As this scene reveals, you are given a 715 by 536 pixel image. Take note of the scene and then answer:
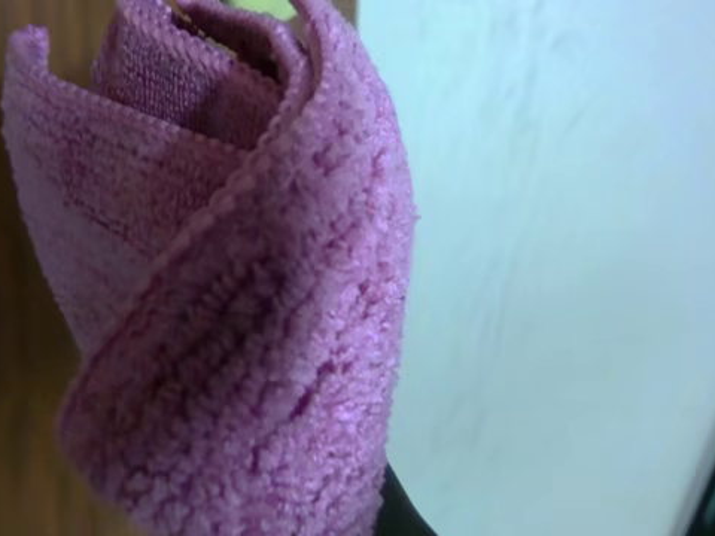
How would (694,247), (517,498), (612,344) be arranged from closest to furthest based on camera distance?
(694,247)
(612,344)
(517,498)

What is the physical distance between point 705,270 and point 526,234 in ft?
0.504

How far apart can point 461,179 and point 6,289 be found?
1.280ft

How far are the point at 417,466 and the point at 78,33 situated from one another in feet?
1.867

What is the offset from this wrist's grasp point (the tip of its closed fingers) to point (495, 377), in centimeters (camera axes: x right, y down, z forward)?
(15.6, 8.5, 44.2)

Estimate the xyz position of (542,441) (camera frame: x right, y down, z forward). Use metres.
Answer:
(0.203, 0.191, 0.548)

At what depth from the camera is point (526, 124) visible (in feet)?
1.446

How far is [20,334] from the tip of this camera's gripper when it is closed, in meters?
0.141

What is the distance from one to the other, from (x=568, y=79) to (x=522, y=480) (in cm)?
43.3

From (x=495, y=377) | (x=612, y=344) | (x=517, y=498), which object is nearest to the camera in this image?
(x=612, y=344)

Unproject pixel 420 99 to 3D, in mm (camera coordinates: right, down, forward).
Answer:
(57, -155, 449)

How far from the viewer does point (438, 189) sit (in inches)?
18.77

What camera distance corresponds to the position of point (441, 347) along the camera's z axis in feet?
1.760

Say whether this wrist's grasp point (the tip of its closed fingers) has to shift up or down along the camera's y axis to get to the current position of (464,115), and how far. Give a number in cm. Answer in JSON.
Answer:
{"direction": "up", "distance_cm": 17.3}

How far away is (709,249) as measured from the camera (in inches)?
17.58

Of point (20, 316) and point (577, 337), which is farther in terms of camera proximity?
point (577, 337)

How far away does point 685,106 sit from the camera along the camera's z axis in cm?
41.2

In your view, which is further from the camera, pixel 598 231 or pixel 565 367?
pixel 565 367

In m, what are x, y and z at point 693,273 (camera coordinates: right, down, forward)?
(0.300, 0.005, 0.455)

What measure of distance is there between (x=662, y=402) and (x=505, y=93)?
34.2 centimetres

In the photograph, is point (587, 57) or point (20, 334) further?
point (587, 57)

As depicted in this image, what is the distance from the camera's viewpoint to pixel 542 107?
0.434 metres

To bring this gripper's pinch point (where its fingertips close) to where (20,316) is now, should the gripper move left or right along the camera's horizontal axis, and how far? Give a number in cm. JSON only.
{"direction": "left", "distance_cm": 11.7}

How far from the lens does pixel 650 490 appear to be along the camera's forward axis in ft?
1.776

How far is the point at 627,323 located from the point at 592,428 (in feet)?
0.411

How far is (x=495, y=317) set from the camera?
513mm

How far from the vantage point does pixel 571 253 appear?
1.549 feet
